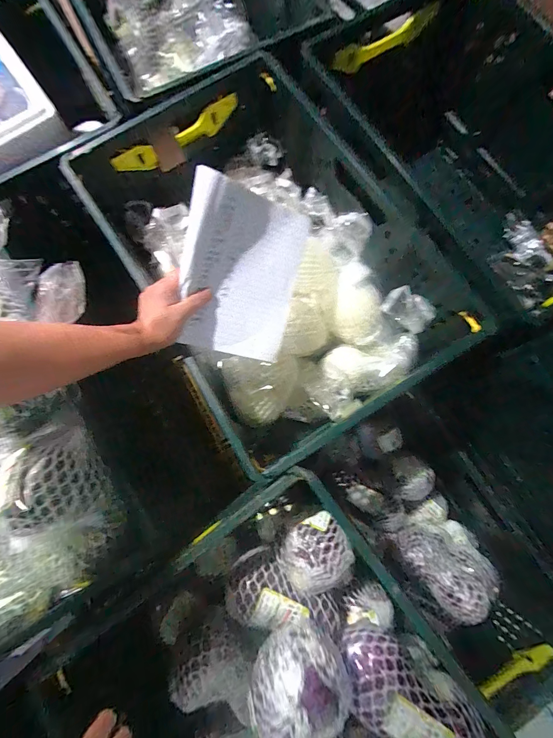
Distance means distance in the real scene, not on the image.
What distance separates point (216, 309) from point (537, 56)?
831 mm

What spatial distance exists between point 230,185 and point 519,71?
2.429 feet

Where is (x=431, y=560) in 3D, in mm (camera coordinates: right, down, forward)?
(336, 414, 685)

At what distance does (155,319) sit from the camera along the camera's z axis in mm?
388

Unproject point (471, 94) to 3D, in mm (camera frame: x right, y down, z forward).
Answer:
(439, -617, 714)

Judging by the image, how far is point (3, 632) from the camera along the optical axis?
1.267ft

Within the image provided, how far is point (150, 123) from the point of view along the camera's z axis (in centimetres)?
54.0

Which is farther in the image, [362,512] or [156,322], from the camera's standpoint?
[362,512]

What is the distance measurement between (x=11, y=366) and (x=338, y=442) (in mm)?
763

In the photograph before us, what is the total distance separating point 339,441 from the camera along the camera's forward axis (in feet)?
2.937

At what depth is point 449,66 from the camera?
0.722 m

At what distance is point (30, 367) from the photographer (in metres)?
0.303

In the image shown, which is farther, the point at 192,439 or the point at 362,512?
the point at 362,512

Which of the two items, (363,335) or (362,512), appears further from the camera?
(362,512)

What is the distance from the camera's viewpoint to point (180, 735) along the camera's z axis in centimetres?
46.8

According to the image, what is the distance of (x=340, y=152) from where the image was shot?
561 millimetres

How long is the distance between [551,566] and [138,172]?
111.1 centimetres

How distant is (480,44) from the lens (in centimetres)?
69.1

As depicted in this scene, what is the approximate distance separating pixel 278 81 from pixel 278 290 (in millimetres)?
420

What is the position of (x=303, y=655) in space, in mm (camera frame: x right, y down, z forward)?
(32, 340, 377)

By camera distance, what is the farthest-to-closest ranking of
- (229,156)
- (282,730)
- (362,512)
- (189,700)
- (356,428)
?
1. (356,428)
2. (362,512)
3. (229,156)
4. (189,700)
5. (282,730)

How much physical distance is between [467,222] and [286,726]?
40.91 inches

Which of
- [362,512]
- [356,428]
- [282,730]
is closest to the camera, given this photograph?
[282,730]
